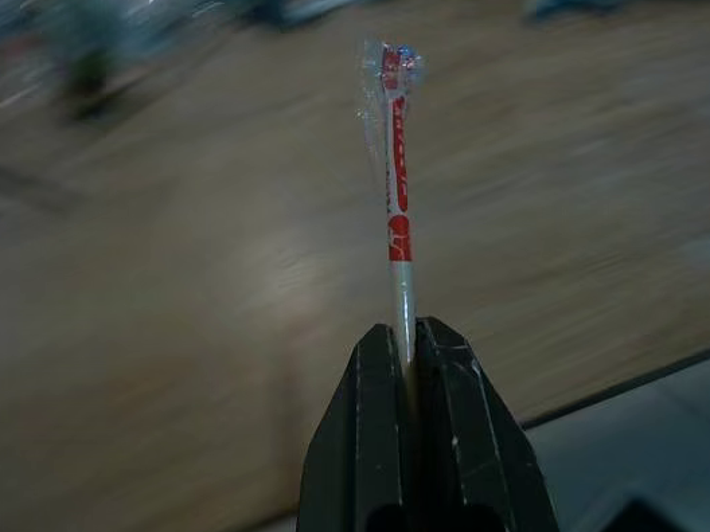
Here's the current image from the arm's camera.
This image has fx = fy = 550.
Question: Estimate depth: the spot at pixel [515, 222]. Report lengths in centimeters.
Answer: Approximately 26.6 cm.

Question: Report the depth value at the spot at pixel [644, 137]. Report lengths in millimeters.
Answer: Approximately 301 mm.

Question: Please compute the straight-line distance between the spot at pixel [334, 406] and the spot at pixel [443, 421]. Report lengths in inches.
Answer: Approximately 0.7 in.

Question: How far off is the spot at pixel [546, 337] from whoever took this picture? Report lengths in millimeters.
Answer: Approximately 218 mm.

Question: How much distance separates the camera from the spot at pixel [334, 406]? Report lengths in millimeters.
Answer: Approximately 85 mm.

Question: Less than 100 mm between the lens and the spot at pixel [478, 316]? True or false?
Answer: False.

